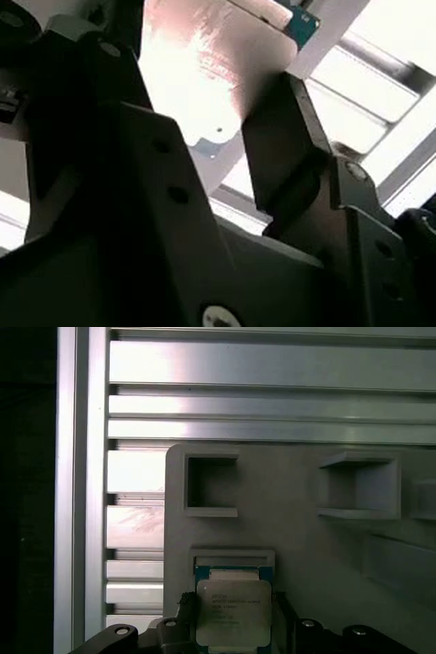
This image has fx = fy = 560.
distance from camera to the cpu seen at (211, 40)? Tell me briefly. 14.5 cm.
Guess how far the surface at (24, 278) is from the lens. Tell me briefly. Roughly 6.9 cm from the viewpoint.
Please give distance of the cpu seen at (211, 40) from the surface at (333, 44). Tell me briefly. About 5.8 cm.
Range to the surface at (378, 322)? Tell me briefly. 8.3 cm or so.
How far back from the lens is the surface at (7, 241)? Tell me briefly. About 24.1 cm from the camera.
